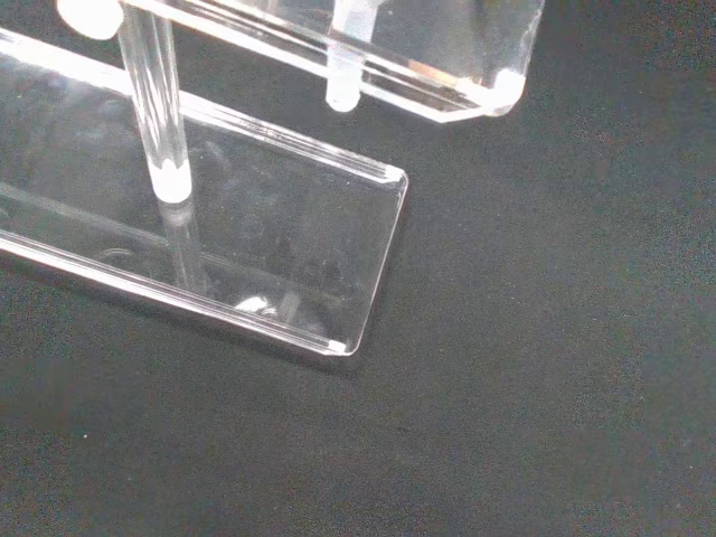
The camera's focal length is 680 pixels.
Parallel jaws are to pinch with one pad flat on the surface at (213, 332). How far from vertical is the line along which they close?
0 deg.
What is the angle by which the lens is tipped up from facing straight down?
23 deg.
